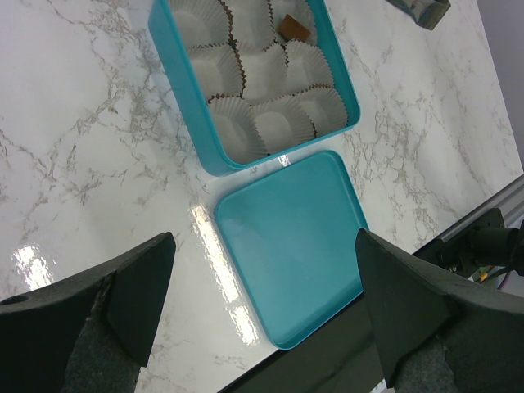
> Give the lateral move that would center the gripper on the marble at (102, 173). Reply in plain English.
With respect to the gripper tips, the lateral displacement of the marble at (102, 173) is 0.147 m to the left.
